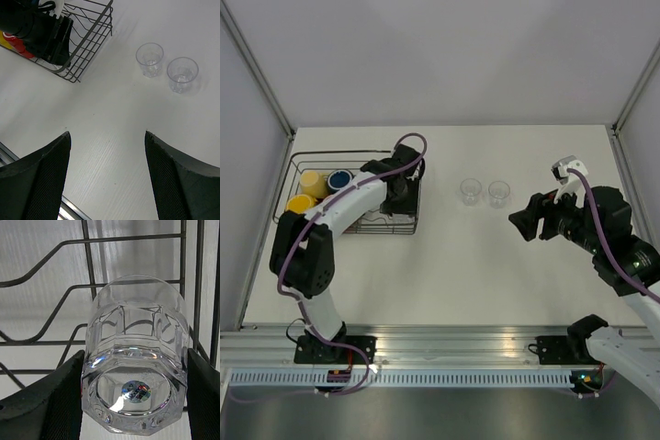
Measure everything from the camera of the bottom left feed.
(1) How far does pixel column 156, row 340 lie from the point of view of this shot? Give it in cm.
Solution: approximately 13.2 cm
(2) Is pixel column 176, row 389 nearer to the point the photo was taken from than pixel column 24, row 322? Answer yes or no.
Solution: yes
(3) What's the depth of pixel column 152, row 338 in this frame? Give it in cm.
Solution: approximately 13.2 cm
(4) Of pixel column 103, row 408 and pixel column 51, row 268, which is a longer way from the camera?
Solution: pixel column 51, row 268
